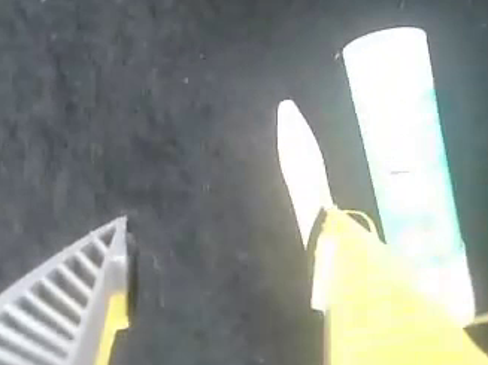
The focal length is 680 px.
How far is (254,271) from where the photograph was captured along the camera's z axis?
7.88 inches

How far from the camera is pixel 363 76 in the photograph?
0.17 metres

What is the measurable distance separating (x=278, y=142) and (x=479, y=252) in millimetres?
67

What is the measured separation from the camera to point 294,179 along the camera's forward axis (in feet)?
0.62

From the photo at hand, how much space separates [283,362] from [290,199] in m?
0.06

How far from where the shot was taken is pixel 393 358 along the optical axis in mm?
91

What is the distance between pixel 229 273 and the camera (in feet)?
0.66

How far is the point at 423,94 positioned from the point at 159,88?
0.07 m

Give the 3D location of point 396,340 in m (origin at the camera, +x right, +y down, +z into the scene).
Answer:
(0.020, 0.021, 0.095)

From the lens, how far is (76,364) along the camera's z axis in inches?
3.68

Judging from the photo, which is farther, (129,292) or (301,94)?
(301,94)

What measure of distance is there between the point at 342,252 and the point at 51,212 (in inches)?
3.99

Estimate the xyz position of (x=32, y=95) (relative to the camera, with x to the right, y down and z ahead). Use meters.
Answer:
(-0.056, -0.023, 0.175)

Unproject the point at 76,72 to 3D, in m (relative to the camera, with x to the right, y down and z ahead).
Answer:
(-0.044, -0.029, 0.173)

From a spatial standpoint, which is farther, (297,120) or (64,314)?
(297,120)

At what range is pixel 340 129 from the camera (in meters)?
0.18

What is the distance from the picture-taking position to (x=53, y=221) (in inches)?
7.52

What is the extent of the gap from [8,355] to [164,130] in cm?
9.7

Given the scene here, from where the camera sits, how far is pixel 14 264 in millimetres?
196

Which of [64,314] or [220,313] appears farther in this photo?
[220,313]

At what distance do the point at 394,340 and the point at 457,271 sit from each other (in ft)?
0.32
